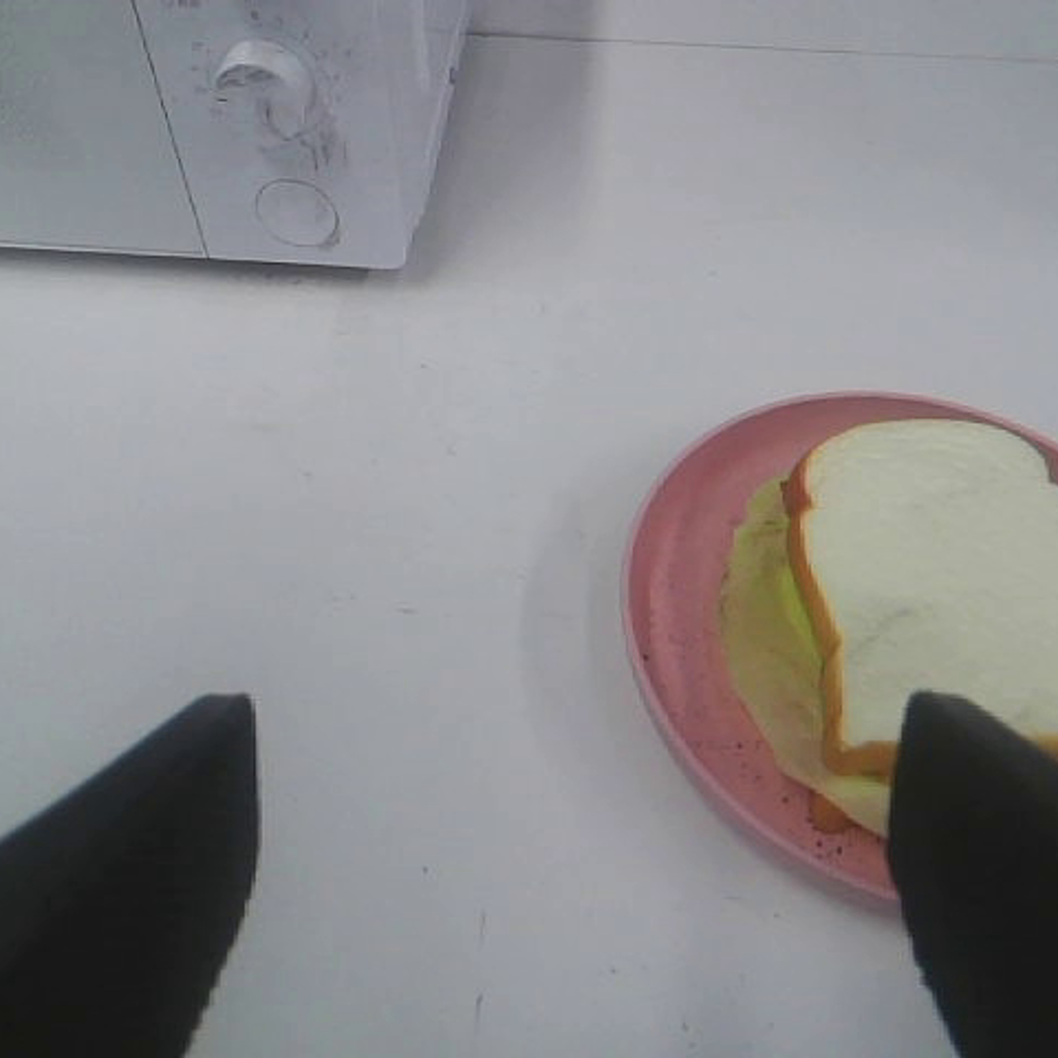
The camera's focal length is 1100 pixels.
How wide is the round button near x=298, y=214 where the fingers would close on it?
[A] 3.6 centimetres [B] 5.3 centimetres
[A] 3.6 centimetres
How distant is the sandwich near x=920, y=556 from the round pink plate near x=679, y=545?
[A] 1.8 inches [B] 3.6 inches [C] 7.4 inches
[B] 3.6 inches
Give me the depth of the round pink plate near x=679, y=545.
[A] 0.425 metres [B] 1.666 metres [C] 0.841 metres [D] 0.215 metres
[A] 0.425 metres
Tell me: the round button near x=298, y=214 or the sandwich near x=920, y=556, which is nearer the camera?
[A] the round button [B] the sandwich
[B] the sandwich
